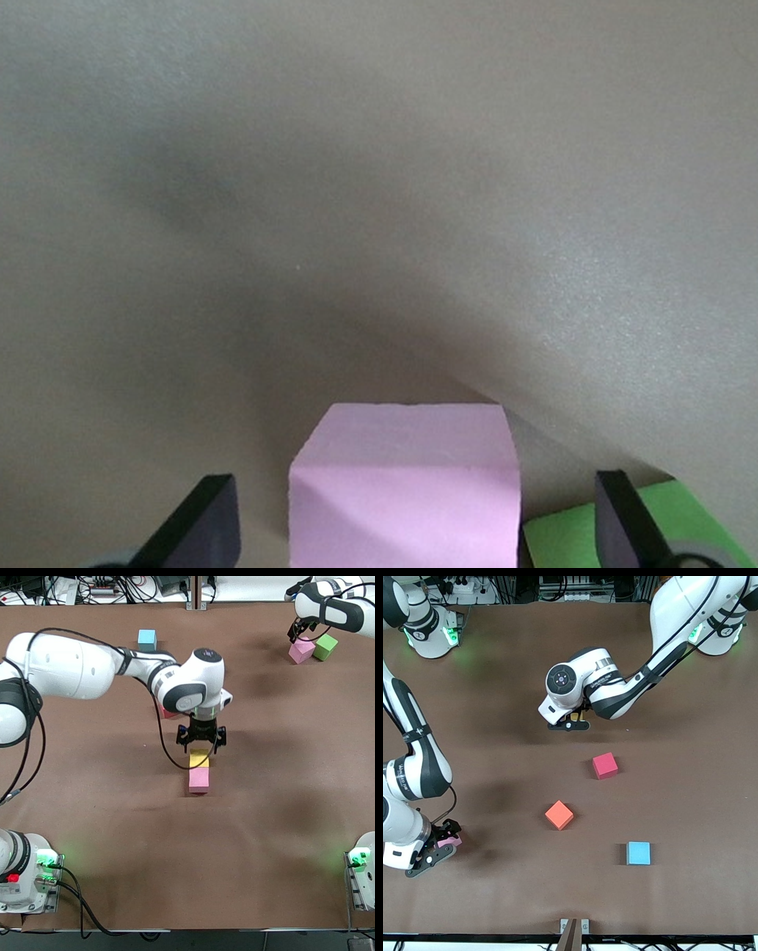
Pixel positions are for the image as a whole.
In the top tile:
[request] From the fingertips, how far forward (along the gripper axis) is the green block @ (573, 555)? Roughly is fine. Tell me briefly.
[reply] Approx. 3cm.
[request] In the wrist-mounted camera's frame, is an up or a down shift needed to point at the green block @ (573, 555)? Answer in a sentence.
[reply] Go down to aim at the green block @ (573, 555).
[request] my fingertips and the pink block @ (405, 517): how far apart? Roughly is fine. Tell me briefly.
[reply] 1cm from the fingertips.
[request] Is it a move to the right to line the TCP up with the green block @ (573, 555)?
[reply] Yes.
